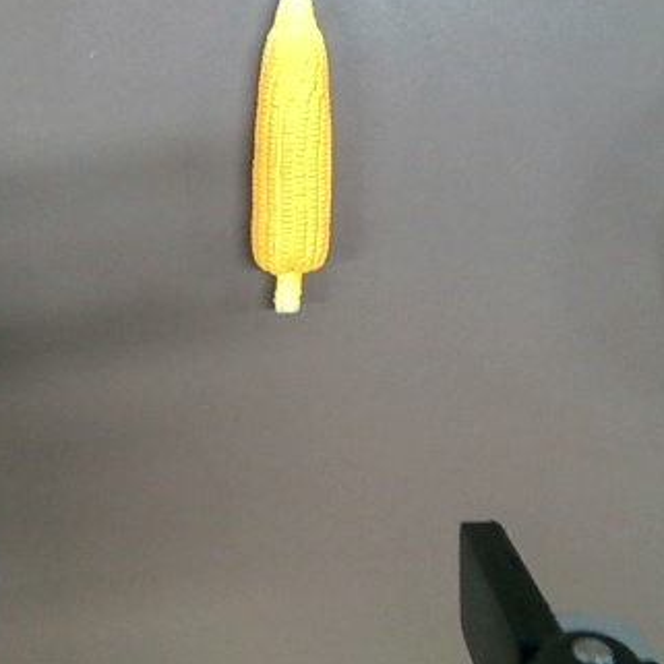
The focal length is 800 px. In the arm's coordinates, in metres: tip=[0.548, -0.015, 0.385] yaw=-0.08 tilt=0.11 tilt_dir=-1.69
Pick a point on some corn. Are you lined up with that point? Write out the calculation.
Corn: at (290, 141)
Spot straight below the gripper: (259, 215)
Gap right in the picture ≈ 0.019 m
Gap up in the picture ≈ 0.047 m
Picture right, in the arm's axes = (cos(yaw), sin(yaw)) = (cos(-0.08), sin(-0.08)) = (0.997, -0.080)
Picture up, in the arm's axes = (-sin(yaw), cos(yaw)) = (0.080, 0.997)
Move = gap right * picture right + gap up * picture up = 0.019 * (0.997, -0.080) + 0.047 * (0.080, 0.997) = (0.023, 0.045) m
Goal = tip + move = (0.548, -0.015) + (0.023, 0.045) = (0.571, 0.030) m
Length of the move = sqrt(0.023^2 + 0.045^2) = 0.051 m
Lined up (within 0.02 m)? 0.051 >= 0.02, so no
